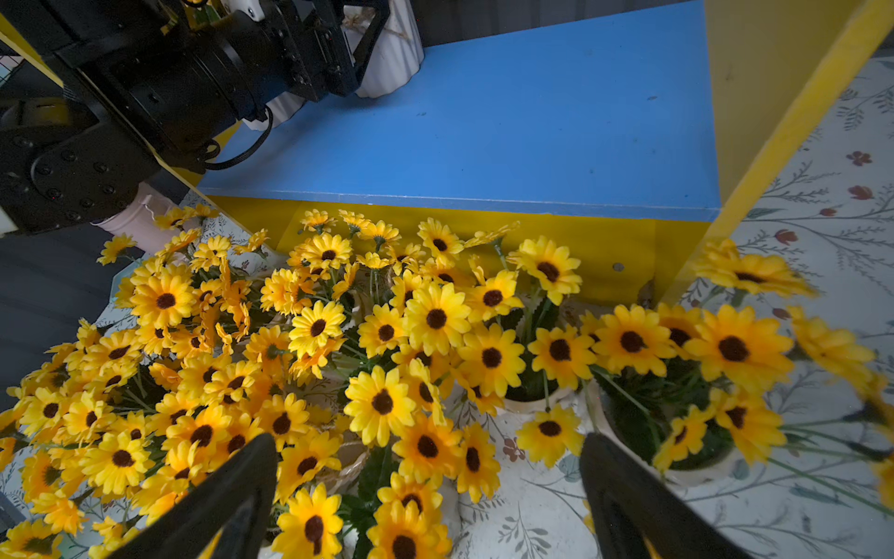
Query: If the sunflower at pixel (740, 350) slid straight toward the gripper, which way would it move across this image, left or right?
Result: Left
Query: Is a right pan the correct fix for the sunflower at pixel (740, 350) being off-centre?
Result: Yes
